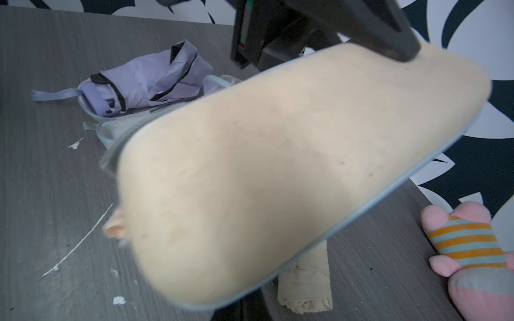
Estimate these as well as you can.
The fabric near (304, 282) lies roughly 14 cm from the fingertips.
